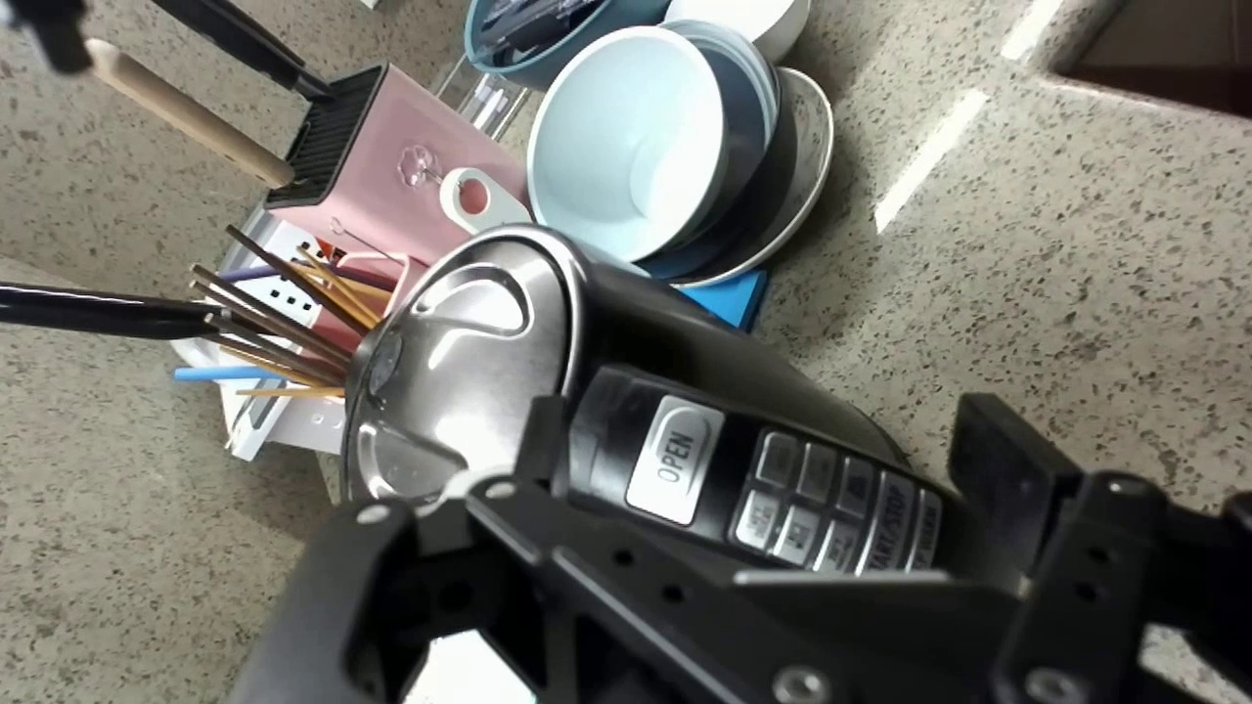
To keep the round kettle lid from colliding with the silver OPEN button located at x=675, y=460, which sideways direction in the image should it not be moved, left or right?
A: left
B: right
B
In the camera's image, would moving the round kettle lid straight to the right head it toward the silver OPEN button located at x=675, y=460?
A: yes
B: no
A
